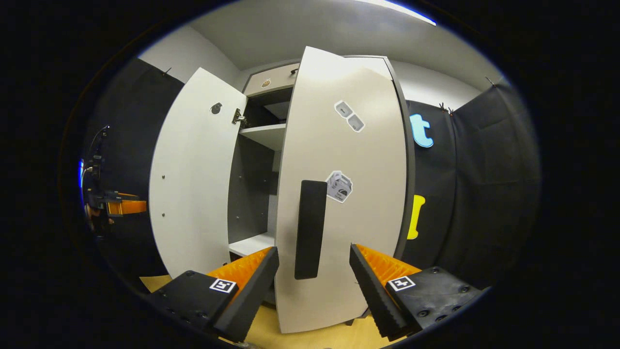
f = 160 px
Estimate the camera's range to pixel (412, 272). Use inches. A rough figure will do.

Approximately 3 inches.

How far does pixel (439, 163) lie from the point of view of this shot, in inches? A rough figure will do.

Approximately 29 inches.

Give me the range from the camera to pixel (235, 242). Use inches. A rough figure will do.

Approximately 18 inches.

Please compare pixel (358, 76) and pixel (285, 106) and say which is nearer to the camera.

Pixel (358, 76).

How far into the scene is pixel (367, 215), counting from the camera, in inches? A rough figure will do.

Approximately 10 inches.

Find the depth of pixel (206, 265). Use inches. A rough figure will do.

Approximately 12 inches.

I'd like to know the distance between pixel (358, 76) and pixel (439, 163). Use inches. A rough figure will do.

Approximately 34 inches.

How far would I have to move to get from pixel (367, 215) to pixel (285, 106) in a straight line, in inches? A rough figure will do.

Approximately 22 inches.

